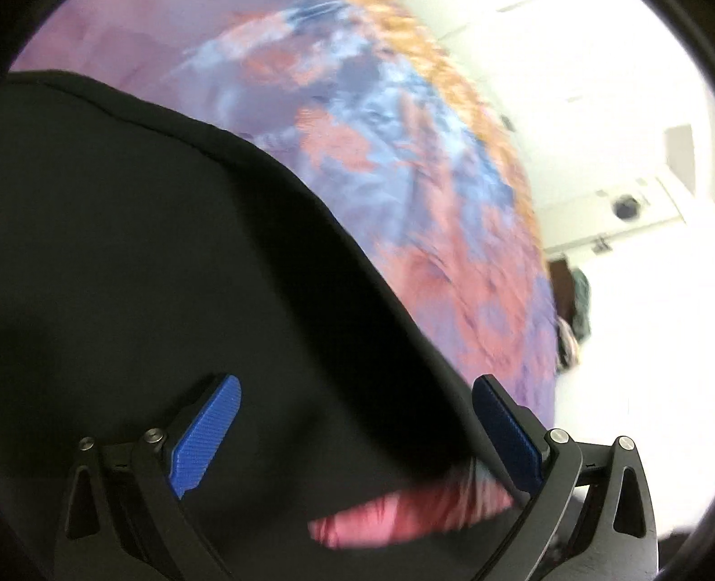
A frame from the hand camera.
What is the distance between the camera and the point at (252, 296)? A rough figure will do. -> It's roughly 12 centimeters from the lens.
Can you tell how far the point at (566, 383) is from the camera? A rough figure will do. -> 151 centimeters.
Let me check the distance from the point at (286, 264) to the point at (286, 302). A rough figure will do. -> Approximately 2 centimeters.
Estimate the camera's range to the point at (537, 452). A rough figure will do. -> 6 centimeters, roughly.
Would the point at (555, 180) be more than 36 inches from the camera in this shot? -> yes
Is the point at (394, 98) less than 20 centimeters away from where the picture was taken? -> no
